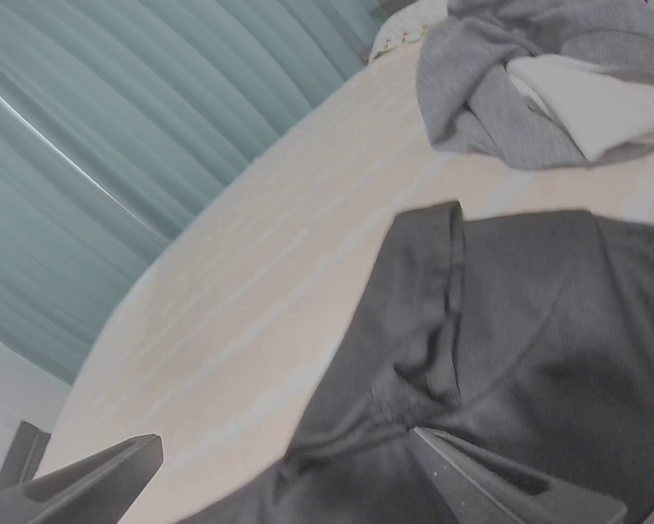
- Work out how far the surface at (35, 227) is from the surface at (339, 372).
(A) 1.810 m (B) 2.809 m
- A
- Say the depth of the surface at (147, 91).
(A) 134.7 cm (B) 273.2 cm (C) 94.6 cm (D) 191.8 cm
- C
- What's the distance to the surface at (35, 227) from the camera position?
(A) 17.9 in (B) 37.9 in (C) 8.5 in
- B
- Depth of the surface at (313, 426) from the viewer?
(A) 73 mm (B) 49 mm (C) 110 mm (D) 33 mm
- C
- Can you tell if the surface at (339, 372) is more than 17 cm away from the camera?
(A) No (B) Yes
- A
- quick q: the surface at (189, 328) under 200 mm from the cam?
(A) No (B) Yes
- A
